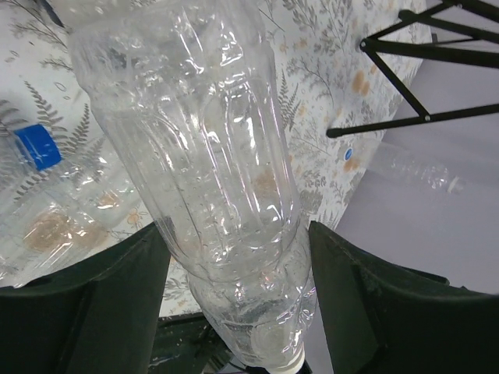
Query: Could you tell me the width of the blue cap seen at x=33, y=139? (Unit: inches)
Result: Something like 0.8 in.
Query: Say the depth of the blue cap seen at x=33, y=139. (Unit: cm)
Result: The blue cap seen at x=33, y=139 sits about 19.9 cm away.
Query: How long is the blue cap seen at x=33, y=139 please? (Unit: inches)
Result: 1.1 in, roughly.
